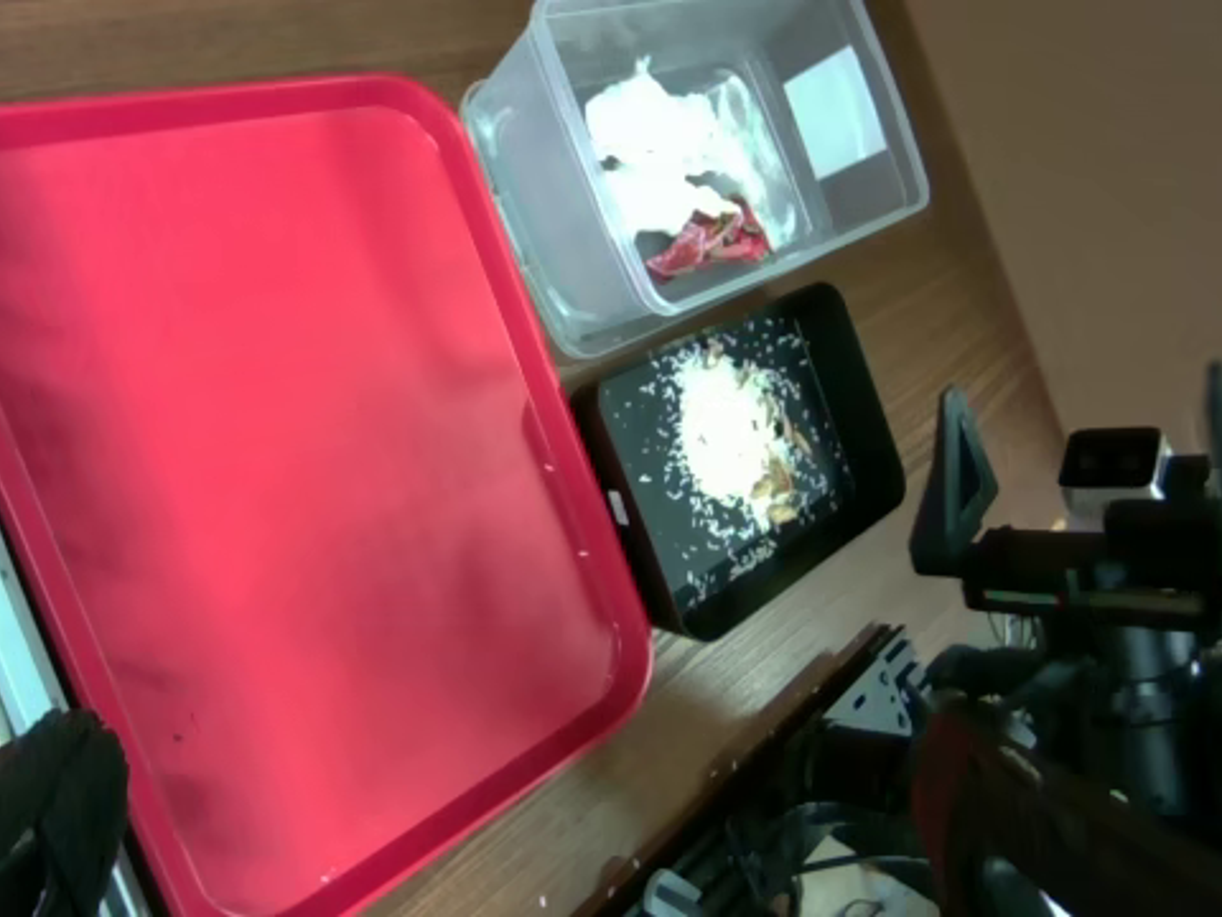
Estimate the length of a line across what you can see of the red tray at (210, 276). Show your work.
True span: about 40.3 cm
Edge pixels: (141, 96), (434, 851)
Apparent span = sqrt((434 - 141)^2 + (851 - 96)^2) = 810 px
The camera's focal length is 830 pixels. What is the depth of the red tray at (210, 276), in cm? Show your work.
Distance from the camera = focal length * true span / apparent span = 830 * 40.3 / 810 = 41.3 cm
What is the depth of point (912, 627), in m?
0.675
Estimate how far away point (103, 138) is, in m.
0.395
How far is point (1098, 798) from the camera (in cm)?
7.0
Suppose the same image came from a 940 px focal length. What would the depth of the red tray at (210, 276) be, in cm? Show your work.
Distance from the camera = focal length * true span / apparent span = 940 * 40.3 / 810 = 46.8 cm
